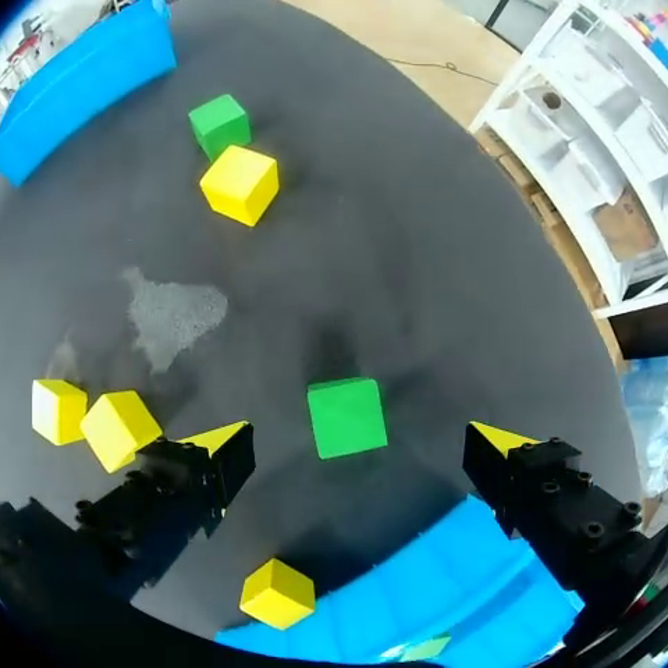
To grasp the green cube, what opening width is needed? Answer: approx. 3.0cm
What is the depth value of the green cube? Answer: approx. 11.7cm
